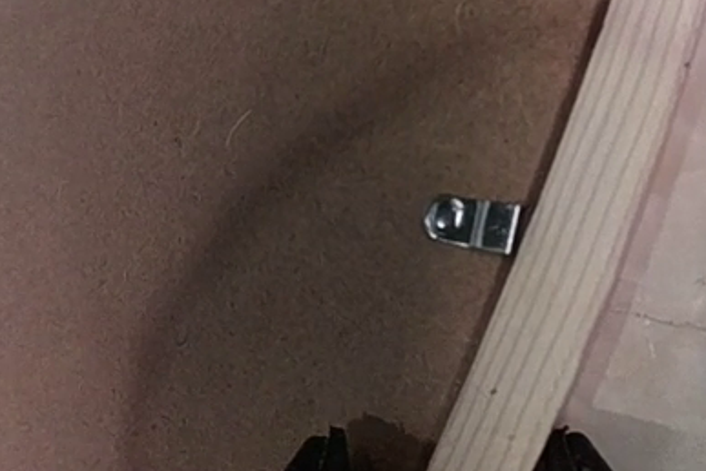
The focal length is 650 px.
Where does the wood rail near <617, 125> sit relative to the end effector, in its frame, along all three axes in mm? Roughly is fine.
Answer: 29 to the right; 45 up; 31 forward
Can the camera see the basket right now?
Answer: no
